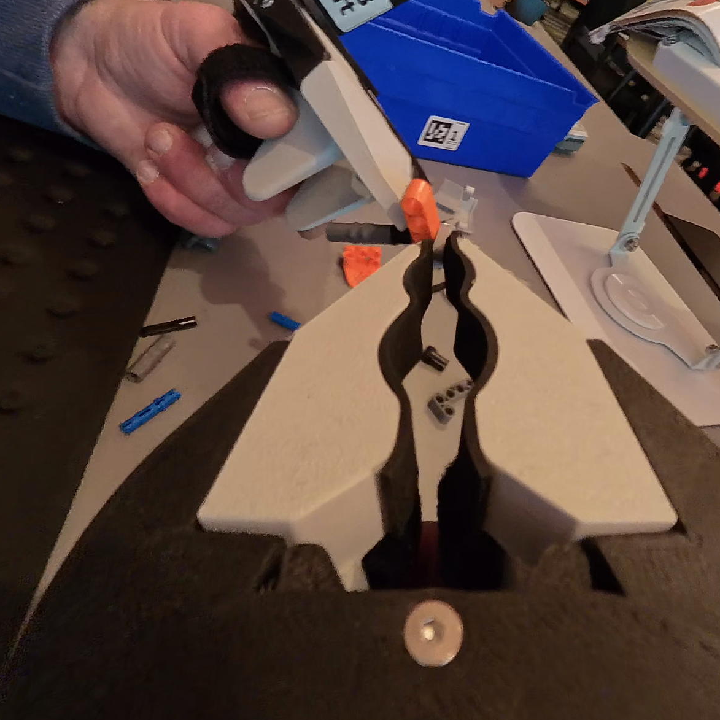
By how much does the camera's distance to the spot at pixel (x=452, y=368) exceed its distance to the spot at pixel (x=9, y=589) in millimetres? 123 mm
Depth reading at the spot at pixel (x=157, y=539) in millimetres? 70 mm
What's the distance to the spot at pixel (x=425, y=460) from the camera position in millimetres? 248 mm
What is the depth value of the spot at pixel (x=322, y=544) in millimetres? 70 mm
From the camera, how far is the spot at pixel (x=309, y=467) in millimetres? 75 mm
